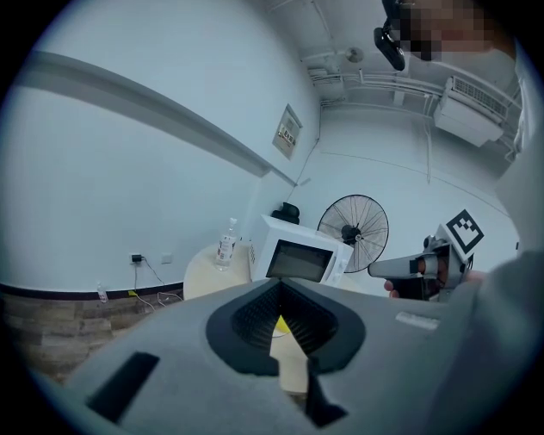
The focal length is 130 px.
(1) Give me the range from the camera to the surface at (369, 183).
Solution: 57.9 inches
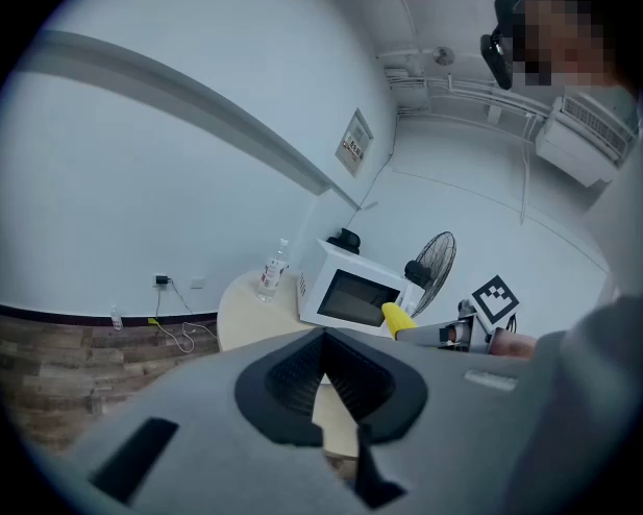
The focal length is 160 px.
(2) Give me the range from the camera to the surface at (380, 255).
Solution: 70.4 inches
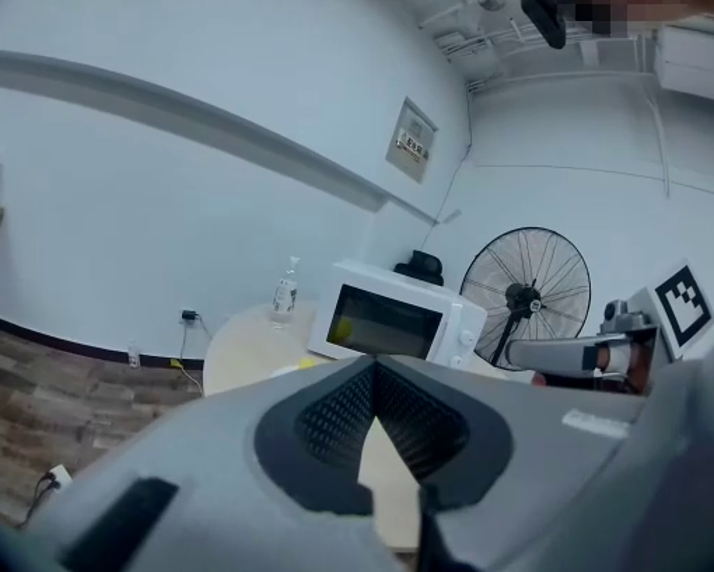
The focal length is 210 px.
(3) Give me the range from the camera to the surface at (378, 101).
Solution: 42.7 inches
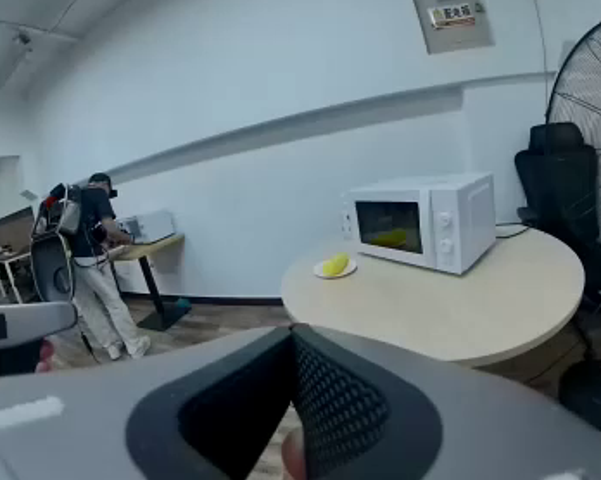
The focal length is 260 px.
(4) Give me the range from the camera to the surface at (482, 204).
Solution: 27.9 inches
